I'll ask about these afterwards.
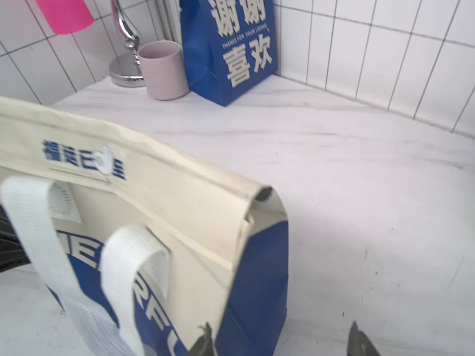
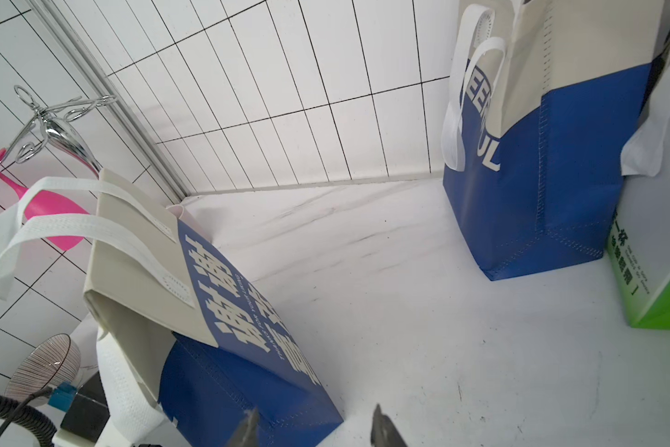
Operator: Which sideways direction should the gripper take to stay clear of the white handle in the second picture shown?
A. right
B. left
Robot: B
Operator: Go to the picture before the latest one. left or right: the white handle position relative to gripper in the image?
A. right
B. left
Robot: B
